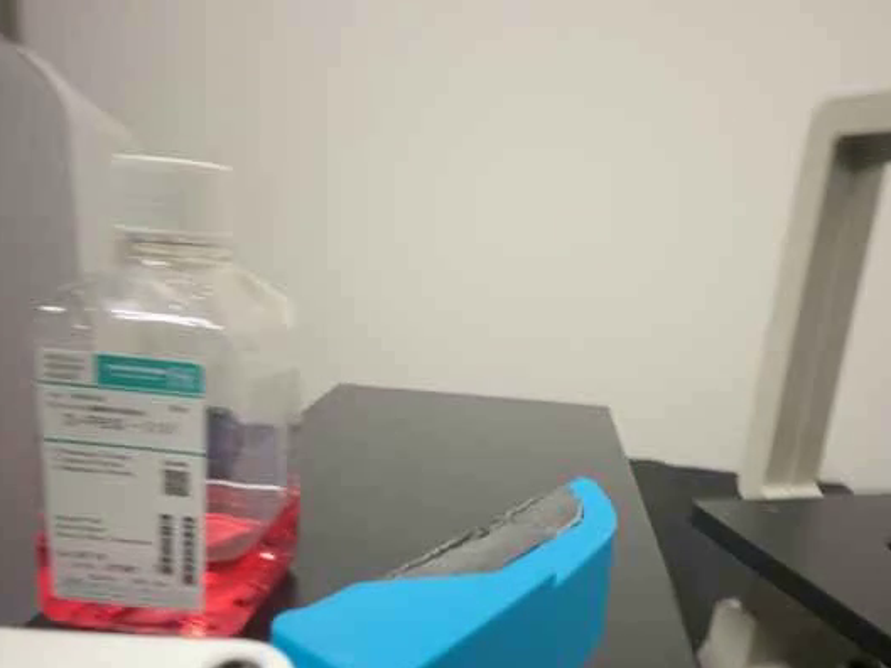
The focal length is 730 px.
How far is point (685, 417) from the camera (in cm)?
105.0
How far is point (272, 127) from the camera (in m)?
0.969
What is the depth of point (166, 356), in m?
0.247
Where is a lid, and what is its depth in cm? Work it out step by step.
Position in the image: (167, 194)
Edges: (167, 235), (176, 159)
Apparent size = sqrt((176 - 167)**2 + (235 - 159)**2) = 77 px
True size ~ 2.5 cm
Depth = focal length * true size / apparent size = 730 * 2.5 / 77 = 23.7 cm
